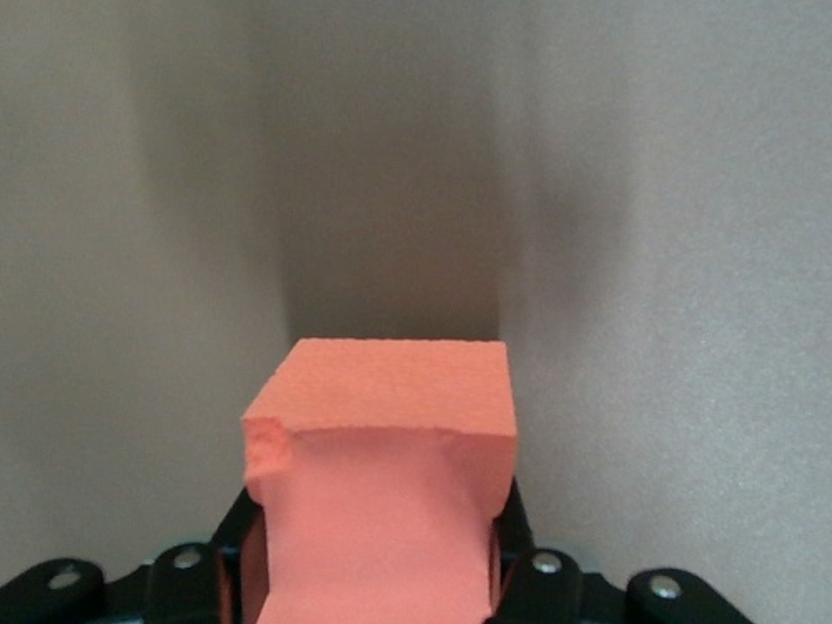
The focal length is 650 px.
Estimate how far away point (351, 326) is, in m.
0.206
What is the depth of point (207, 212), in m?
0.208
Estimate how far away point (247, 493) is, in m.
0.143
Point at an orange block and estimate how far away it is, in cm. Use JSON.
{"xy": [380, 441], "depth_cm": 13.3}
